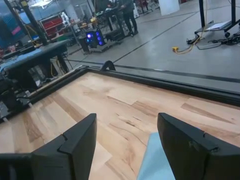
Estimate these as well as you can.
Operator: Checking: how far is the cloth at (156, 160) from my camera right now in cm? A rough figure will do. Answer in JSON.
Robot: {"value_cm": 26}
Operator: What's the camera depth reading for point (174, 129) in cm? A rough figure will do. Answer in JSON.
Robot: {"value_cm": 8}
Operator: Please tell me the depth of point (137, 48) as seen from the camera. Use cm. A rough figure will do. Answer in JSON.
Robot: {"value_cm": 406}
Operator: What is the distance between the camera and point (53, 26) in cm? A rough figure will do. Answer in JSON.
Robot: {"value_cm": 492}
